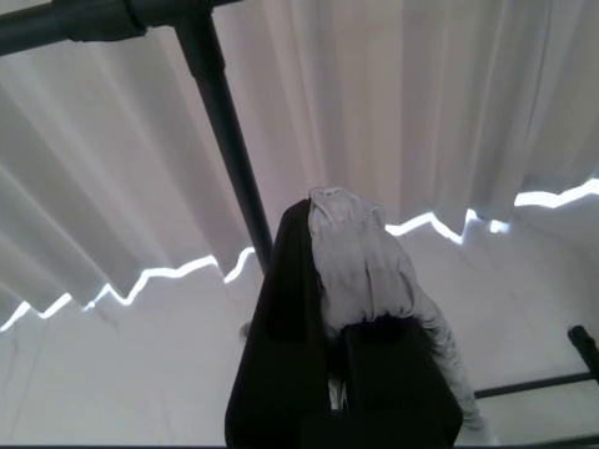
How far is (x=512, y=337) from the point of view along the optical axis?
1.192 metres

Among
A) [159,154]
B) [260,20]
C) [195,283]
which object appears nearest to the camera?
[260,20]

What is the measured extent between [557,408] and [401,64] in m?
0.955

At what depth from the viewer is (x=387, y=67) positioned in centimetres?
101.9

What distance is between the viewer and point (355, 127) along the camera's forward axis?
1.152 m

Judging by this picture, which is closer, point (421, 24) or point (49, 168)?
point (421, 24)

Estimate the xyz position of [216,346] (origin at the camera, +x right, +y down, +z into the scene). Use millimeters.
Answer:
(-265, 389, 1291)

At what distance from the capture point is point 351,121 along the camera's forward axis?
1.137 meters

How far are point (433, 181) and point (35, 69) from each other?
1.155m

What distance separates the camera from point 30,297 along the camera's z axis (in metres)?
1.392

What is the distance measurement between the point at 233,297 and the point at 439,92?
0.902m

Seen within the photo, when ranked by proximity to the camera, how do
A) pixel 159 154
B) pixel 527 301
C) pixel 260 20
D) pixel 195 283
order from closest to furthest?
1. pixel 260 20
2. pixel 159 154
3. pixel 527 301
4. pixel 195 283

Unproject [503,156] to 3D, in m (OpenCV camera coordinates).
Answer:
(0.611, -0.204, 1.245)

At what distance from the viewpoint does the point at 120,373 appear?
127.0 centimetres

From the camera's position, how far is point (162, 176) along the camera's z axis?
1.138 m

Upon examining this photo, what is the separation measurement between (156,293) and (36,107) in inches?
28.45

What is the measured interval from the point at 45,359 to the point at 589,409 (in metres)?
1.612

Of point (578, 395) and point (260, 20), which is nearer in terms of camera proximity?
point (260, 20)

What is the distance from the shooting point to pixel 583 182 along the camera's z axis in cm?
142.7

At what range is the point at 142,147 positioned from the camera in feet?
3.491

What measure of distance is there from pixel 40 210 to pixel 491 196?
139.8cm

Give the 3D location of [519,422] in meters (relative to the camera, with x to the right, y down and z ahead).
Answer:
(0.559, 0.503, 1.052)

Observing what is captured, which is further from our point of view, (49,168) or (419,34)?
(49,168)
